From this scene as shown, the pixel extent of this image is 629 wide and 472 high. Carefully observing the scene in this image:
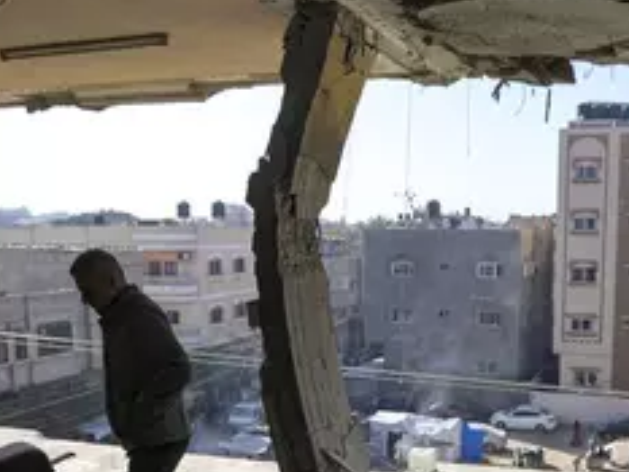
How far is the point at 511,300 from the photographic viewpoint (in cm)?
2983

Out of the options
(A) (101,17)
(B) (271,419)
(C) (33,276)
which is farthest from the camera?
(C) (33,276)

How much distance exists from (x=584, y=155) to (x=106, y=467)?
25798mm

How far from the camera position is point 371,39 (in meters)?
4.95

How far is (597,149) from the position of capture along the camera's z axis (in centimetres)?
2855

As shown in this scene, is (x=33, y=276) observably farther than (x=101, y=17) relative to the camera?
Yes

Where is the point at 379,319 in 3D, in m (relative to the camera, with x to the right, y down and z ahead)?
(2.77, 3.50, 31.78)

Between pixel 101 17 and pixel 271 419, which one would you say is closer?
pixel 271 419

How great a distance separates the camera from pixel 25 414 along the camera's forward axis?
2098 centimetres

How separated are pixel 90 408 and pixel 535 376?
1795cm

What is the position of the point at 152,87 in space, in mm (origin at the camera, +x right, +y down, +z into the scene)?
(-1337, -1239, 7425)

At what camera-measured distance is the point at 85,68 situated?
6817 mm

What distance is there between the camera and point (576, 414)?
86.8ft

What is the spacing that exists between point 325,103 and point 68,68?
9.88ft

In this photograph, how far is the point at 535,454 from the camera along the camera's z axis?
20.5 m

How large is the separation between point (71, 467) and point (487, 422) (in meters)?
23.5

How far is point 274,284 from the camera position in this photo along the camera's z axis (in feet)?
14.3

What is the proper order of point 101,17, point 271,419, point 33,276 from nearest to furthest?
point 271,419 < point 101,17 < point 33,276

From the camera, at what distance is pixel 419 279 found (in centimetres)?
3089

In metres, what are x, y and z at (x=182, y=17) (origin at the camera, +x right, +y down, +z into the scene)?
(-0.74, -1.28, 5.18)

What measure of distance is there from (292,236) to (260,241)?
8.0 inches

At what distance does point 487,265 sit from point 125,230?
13234 mm
